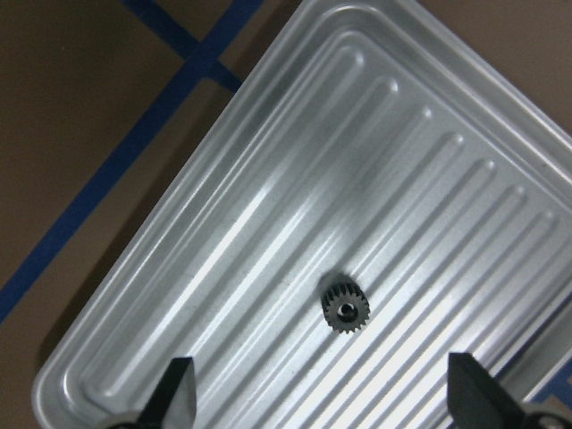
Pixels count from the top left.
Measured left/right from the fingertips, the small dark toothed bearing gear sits 14 mm to the right.
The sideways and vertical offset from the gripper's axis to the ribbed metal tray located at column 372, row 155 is 27 mm to the right and 81 mm up.
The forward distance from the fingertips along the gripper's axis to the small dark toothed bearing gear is 32 mm.
